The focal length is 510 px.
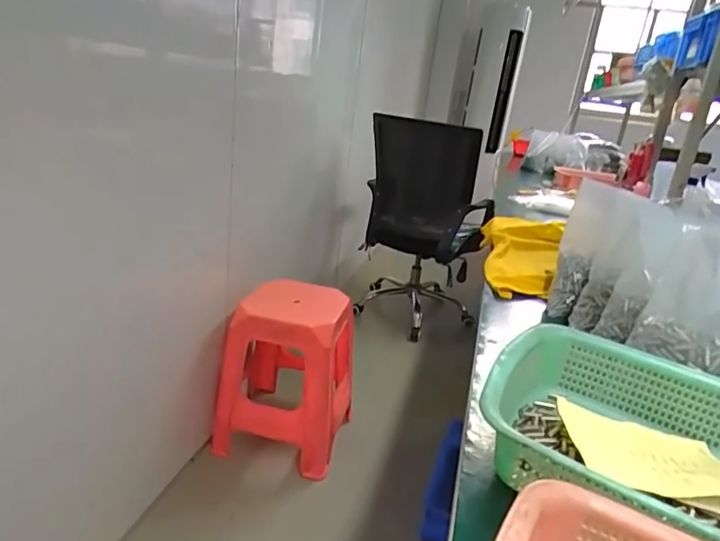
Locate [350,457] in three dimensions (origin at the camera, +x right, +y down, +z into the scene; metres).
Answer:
(-0.031, 0.575, 1.577)

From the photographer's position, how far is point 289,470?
5.085 feet

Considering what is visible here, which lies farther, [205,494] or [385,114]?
[385,114]

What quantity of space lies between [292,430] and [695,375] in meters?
1.07

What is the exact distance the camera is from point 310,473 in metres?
1.45

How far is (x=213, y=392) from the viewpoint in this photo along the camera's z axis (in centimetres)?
153.9

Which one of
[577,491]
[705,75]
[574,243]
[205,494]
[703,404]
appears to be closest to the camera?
[577,491]

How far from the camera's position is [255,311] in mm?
1399

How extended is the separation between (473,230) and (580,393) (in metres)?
1.69

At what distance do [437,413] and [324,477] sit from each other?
0.52 meters

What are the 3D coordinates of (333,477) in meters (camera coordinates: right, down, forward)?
(-0.078, 0.604, 1.489)

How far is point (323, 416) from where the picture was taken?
1.36 metres

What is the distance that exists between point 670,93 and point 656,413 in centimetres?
124.9

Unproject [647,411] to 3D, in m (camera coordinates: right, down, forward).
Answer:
(0.299, 0.147, 0.530)

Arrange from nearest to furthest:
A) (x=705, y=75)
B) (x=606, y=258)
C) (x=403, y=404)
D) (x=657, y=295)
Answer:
(x=657, y=295) → (x=606, y=258) → (x=705, y=75) → (x=403, y=404)

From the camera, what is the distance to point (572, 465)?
36.2 centimetres

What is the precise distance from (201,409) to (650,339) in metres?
1.32

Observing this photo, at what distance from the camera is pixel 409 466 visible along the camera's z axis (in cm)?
156.5

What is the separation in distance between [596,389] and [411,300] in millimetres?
1914

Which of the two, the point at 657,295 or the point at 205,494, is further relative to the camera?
the point at 205,494

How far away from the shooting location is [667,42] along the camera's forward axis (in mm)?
1503

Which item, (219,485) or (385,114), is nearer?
(219,485)

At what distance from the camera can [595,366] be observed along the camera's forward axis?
54.5 cm
